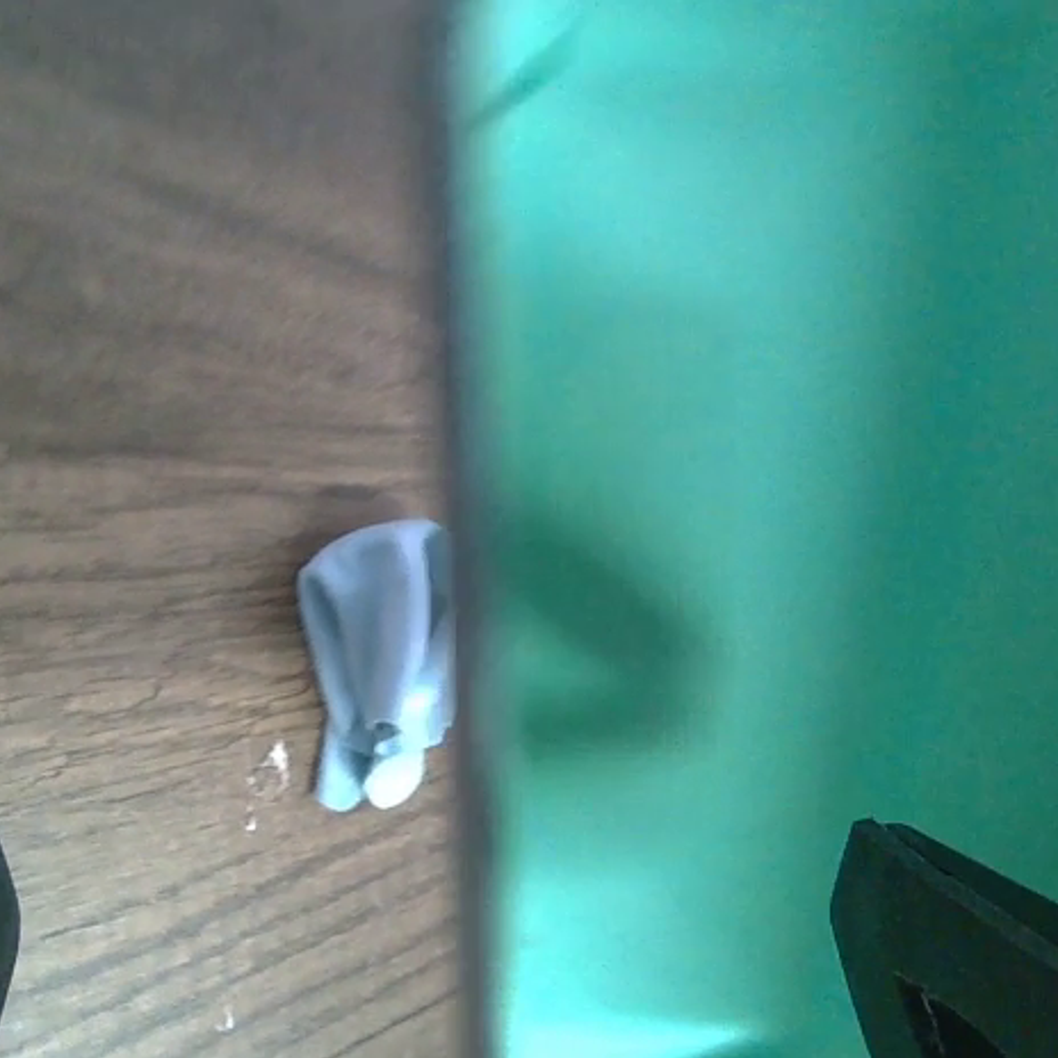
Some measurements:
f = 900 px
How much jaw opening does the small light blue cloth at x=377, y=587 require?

About 3.9 centimeters

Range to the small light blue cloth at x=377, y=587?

About 23.5 centimeters

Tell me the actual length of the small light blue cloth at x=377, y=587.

About 8.1 centimeters

